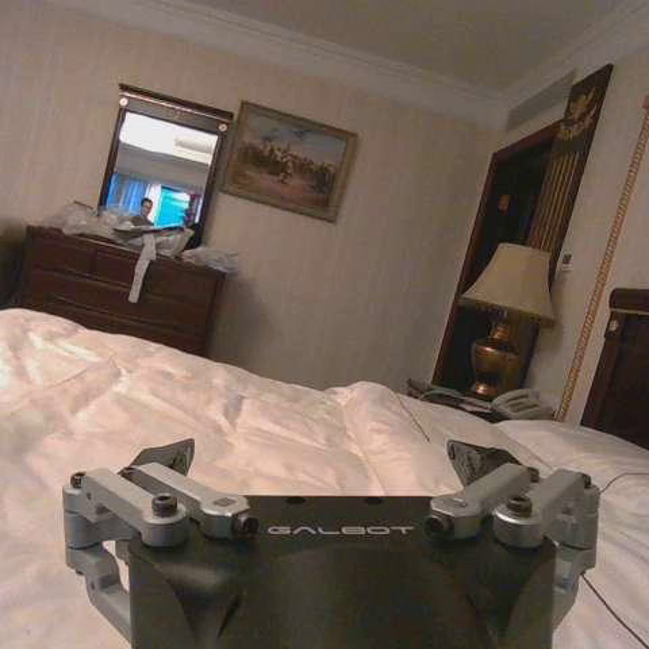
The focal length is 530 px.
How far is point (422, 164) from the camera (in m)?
3.702
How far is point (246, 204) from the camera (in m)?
3.636
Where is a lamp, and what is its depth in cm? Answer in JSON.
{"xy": [511, 287], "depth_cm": 234.4}
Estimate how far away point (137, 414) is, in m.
1.008
